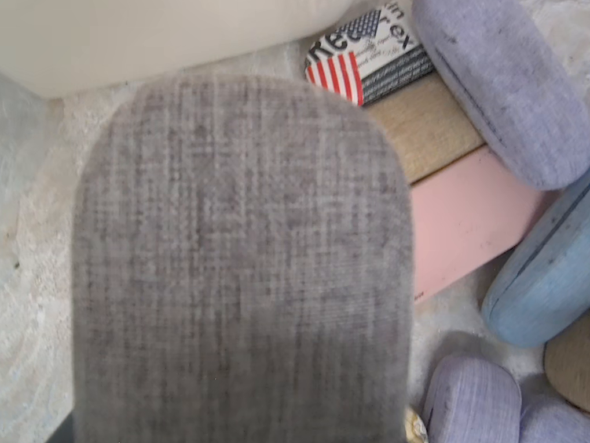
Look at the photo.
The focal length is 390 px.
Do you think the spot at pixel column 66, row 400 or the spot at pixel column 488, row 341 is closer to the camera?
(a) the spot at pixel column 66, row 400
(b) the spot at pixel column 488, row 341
(a) the spot at pixel column 66, row 400

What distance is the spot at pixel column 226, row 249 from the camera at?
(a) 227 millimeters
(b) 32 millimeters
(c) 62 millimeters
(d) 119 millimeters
(c) 62 millimeters

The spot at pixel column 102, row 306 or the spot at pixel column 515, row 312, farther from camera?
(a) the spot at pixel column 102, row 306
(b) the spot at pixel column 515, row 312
(b) the spot at pixel column 515, row 312

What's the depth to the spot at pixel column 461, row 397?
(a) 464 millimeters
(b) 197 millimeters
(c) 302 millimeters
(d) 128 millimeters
(c) 302 millimeters

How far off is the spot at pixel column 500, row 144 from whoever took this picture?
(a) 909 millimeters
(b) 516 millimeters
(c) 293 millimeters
(c) 293 millimeters

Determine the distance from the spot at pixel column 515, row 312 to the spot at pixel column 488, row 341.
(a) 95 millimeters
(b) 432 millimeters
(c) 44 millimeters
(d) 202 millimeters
(c) 44 millimeters

